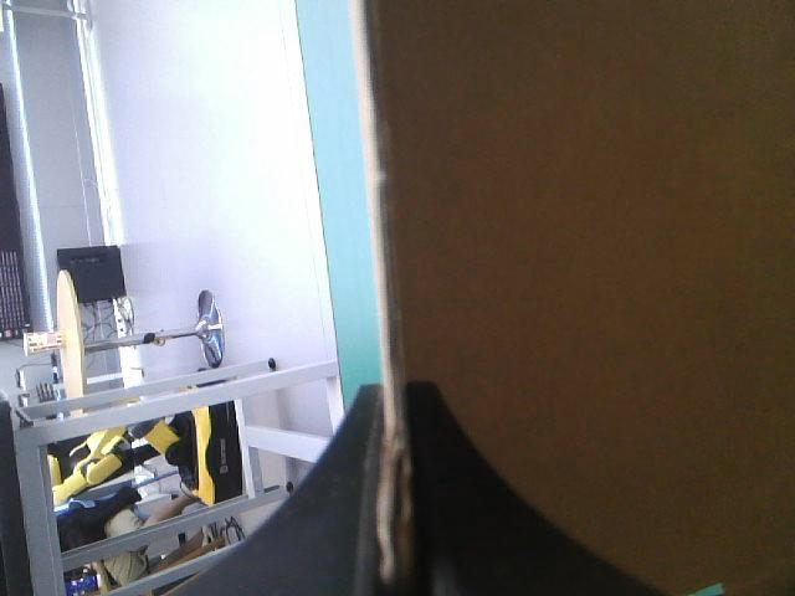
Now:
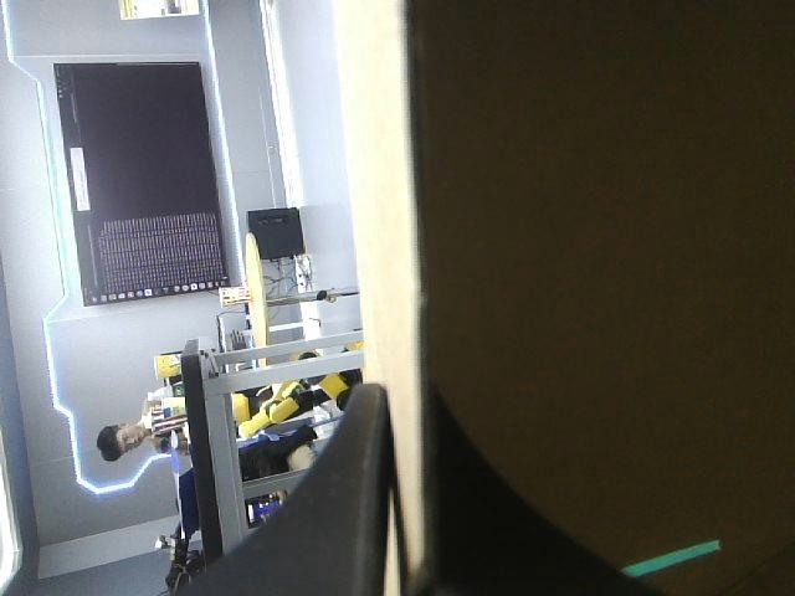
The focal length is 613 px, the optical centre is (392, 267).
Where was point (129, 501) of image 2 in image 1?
out of view
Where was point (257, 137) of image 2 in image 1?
[70, 168]
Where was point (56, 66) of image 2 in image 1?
out of view
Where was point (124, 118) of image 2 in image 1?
out of view
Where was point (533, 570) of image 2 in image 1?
on the gripper
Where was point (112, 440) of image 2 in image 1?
out of view
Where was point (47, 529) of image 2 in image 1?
out of view
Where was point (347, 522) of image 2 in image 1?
on the gripper
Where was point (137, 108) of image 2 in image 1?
out of view
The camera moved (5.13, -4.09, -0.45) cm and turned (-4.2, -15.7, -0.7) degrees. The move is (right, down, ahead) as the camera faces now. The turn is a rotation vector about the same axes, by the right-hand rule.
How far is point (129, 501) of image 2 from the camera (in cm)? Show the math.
In image 1: out of view, so can't triangulate
Estimated depth ≈ 465.6 cm
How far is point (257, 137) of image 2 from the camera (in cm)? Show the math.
In image 1: (70, 168)
Lens distortion: small
Without the rotation = (70, 168) rotated by (4.2, 15.7, 0.7) degrees = (260, 130)
Disparity in y = 130 - 137 = -7 px, too small to triangulate
Estimated depth ≈ 484.0 cm
